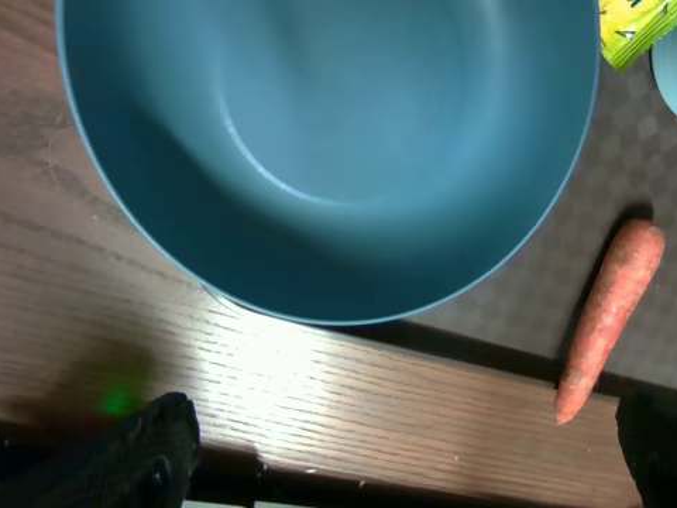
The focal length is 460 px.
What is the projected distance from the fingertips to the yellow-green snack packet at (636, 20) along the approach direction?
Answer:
15.8 cm or so.
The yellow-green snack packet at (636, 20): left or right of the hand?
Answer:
That's right.
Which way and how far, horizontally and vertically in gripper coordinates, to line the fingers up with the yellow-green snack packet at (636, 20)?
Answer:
Move 10.4 cm right and 7.7 cm up.
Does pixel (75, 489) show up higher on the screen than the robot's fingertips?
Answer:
No.
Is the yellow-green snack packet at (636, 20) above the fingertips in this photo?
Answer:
Yes.
